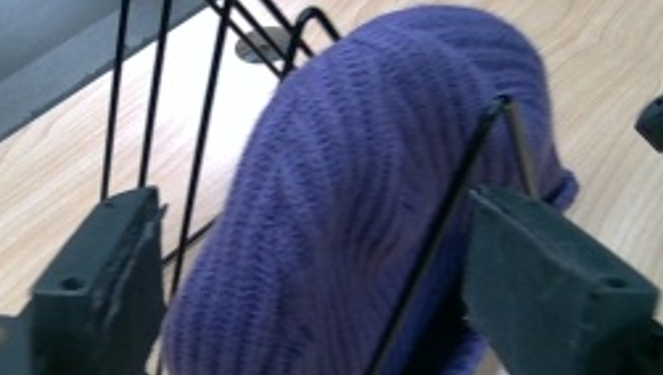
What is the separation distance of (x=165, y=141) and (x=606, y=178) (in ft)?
0.92

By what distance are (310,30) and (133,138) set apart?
170 mm

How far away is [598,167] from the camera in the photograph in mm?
359

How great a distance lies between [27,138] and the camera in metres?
0.40

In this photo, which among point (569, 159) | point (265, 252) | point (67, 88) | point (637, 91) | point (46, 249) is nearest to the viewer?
point (265, 252)

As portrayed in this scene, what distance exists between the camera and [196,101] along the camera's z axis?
1.374 feet

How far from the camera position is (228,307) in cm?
14.8

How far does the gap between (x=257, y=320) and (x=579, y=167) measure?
271 millimetres

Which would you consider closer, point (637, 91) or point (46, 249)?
point (46, 249)

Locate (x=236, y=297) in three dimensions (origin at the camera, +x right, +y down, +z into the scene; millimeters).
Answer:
(-25, 29, 148)

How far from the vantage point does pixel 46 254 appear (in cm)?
33.4

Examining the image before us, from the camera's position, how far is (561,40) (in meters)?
0.44

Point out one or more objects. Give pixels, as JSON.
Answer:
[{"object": "purple knit beanie", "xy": [357, 207]}, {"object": "black wire rack", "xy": [186, 48]}]

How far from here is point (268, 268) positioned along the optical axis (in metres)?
0.15

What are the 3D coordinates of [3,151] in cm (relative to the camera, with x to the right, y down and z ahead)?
(-24.2, -2.7, 39.6)

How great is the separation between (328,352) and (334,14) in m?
0.36

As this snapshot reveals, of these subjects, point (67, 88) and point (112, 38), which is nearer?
point (67, 88)

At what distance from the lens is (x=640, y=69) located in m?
0.41
